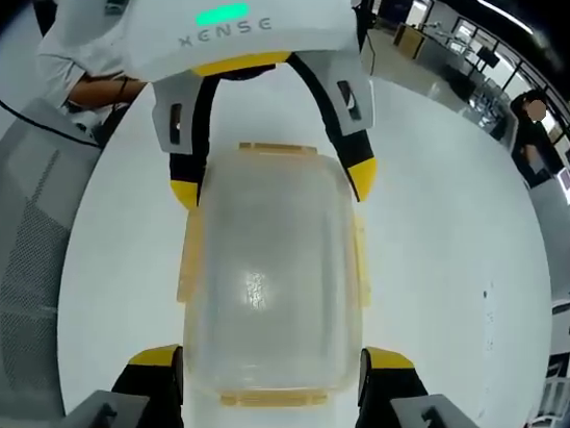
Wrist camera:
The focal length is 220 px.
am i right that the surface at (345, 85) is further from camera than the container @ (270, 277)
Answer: No.
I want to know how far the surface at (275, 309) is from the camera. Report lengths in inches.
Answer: 5.0
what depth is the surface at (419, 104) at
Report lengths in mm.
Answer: 404
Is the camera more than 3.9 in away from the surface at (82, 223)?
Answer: Yes.
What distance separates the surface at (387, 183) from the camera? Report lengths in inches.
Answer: 10.3
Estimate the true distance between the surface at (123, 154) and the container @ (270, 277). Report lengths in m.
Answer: 0.281
